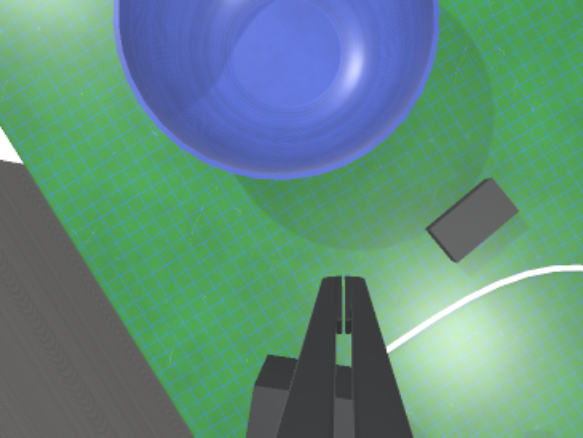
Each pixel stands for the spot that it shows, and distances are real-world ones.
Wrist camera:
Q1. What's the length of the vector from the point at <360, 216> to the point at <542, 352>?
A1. 6.0 in

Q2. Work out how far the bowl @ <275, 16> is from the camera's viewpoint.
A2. 12.3 in

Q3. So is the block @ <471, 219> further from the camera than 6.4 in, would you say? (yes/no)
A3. Yes

